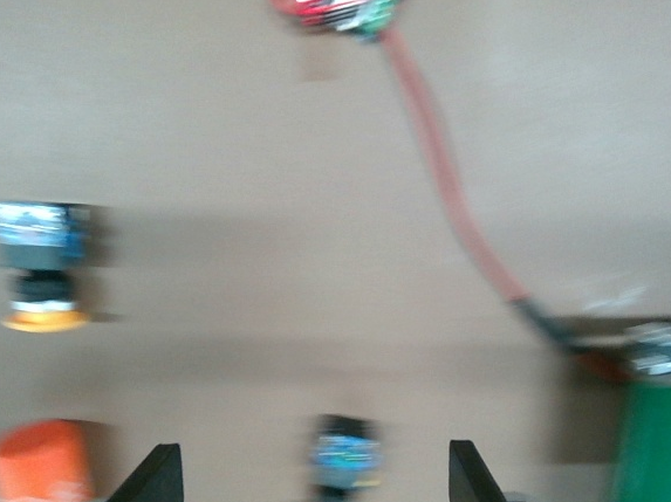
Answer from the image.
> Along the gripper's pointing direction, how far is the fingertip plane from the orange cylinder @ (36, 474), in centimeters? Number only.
11.7
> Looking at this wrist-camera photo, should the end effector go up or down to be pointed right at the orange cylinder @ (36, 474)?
down
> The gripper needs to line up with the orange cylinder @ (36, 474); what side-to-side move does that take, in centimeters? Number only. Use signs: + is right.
-18.8
